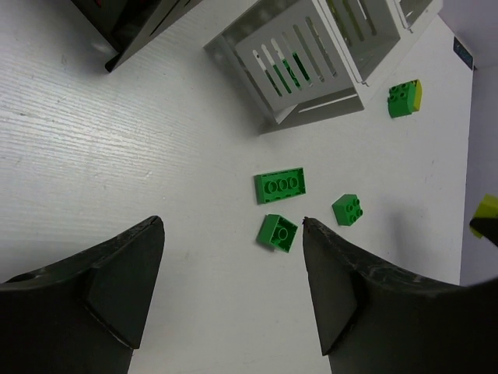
If the yellow-green lego at (488,206) is pushed straight away from the small green brick at (277,233), which way does the yellow-green lego at (488,206) slide in the image, left or right? right
An arrow in the image starts at the yellow-green lego at (488,206) and ends at the small green brick at (277,233). Ignoring vertical movement, which way does it point, left or right? left
